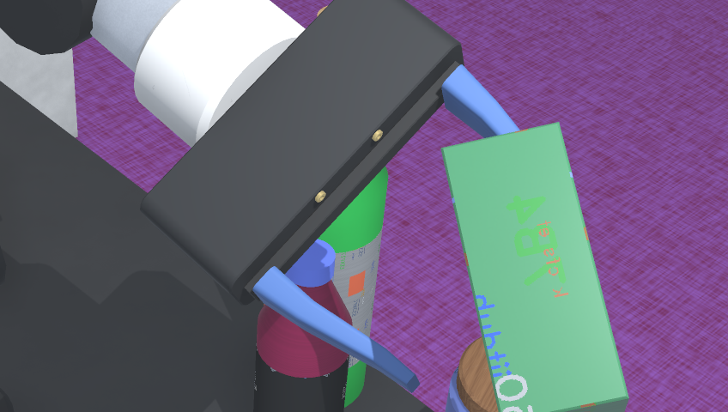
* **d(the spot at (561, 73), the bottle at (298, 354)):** 2119mm.
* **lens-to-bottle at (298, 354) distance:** 787mm.
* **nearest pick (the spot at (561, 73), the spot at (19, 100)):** The spot at (19, 100).
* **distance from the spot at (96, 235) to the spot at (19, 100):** 210mm.
